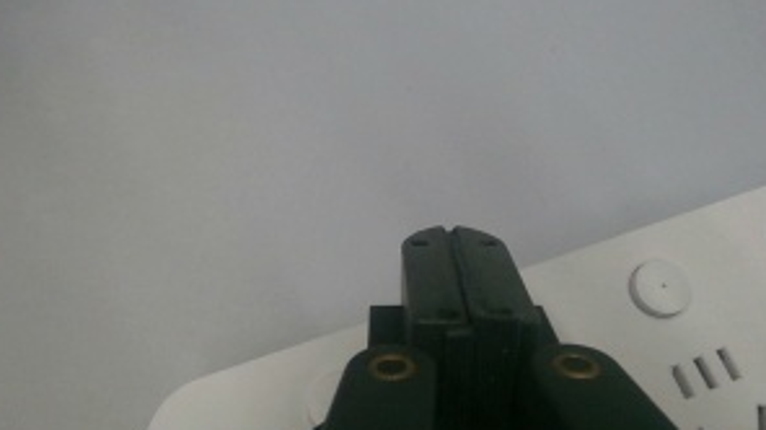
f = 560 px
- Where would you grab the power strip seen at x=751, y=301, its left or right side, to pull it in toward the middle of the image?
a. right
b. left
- b
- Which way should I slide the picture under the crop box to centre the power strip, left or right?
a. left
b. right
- a
